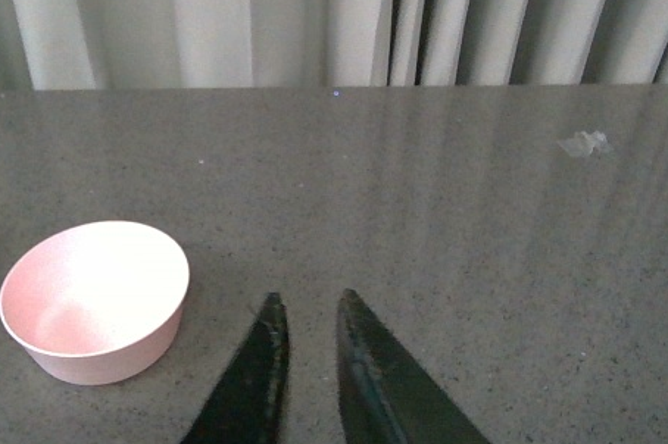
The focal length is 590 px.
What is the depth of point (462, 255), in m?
0.469
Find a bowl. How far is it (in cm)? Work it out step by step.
Location: (91, 300)
Endpoints: (36, 361), (164, 233)
Size in pixels = √((164 - 36)² + (361 - 233)²) = 181 px
Real size ≈ 12.1 cm
Distance from the camera = focal length · real size / size in pixels = 590 · 12.1 / 181 = 39.4 cm
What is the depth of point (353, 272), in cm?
45.2
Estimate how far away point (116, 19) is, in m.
0.716
